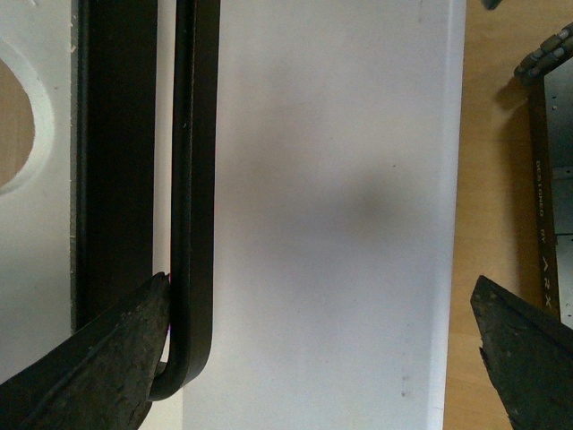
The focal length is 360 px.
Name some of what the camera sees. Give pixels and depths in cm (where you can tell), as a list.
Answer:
- half-round notch (13, 117)
- handle (193, 178): 9.2 cm

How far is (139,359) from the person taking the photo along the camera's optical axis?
0.08 meters

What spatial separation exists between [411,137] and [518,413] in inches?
6.55

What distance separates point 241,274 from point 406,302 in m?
0.11

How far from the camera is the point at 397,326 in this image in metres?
0.21

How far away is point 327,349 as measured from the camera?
0.756 ft

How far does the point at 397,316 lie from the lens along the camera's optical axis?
0.706 feet

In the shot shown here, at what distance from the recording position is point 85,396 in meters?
0.06

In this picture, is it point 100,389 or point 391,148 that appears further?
point 391,148

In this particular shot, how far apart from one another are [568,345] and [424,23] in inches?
8.11

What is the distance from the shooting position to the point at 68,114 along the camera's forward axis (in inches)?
3.58

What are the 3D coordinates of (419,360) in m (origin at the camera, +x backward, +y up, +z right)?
(-0.208, -0.082, 0.078)

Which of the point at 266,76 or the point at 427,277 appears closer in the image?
the point at 427,277

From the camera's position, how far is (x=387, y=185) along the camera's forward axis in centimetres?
22.0

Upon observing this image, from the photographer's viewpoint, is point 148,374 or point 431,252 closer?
point 148,374

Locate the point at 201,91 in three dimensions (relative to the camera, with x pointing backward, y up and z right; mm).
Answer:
(-95, 34, -22)

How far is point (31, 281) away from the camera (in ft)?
0.30

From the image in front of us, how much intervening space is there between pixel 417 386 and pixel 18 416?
20.5cm
